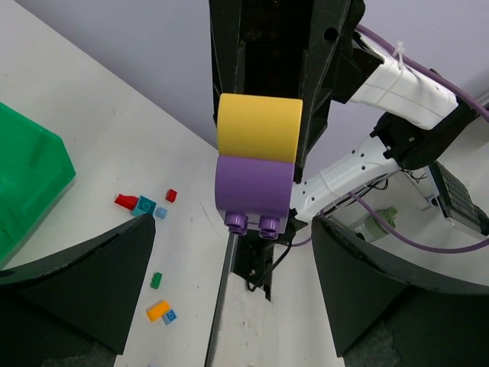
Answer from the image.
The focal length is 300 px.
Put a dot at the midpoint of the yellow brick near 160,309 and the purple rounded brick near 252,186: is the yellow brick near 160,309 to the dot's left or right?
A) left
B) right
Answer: A
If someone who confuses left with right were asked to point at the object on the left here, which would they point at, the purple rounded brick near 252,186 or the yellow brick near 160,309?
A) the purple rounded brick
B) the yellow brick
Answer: A
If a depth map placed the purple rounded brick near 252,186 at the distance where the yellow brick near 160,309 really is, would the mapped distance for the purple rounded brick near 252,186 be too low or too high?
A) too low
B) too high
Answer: B
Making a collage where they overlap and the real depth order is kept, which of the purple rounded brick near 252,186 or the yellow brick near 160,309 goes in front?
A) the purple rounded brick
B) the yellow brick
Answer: A
